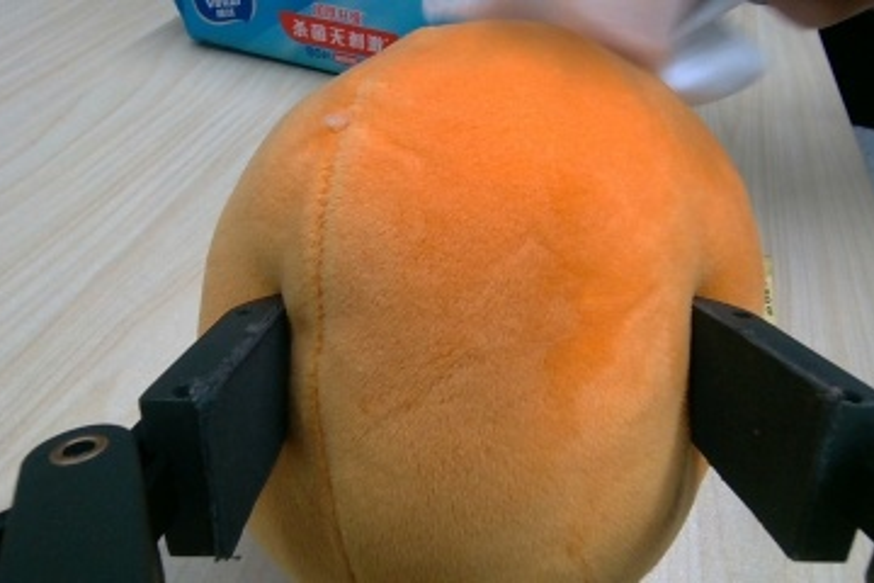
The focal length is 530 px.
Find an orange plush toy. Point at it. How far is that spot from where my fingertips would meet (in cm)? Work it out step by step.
Where the fingertips would meet: pixel (481, 326), depth ≈ 11.4 cm
Orange plush toy: pixel (481, 302), depth ≈ 7.3 cm
Forward = object depth - fingertip depth = 7.3 - 11.4 = -4.1 cm
Right of the fingertips ≈ -0.3 cm
Down from the fingertips ≈ -0.6 cm
Total distance = sqrt(forward^2 + right^2 + down^2) = sqrt((-4.1)^2 + (-0.3)^2 + (-0.6)^2) = 4.2 cm
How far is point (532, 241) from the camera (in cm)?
7.5
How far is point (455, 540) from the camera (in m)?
0.07
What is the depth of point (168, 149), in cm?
23.0
